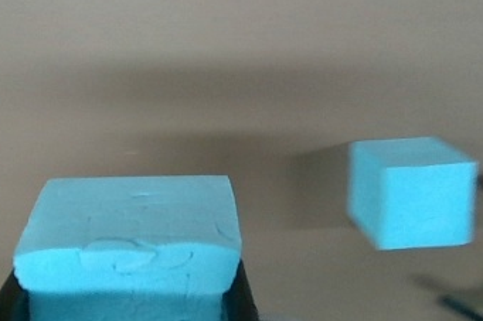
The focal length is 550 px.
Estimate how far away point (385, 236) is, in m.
0.351
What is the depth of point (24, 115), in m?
0.401
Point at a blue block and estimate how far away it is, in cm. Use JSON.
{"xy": [410, 185], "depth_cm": 34.6}
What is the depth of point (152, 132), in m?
0.406
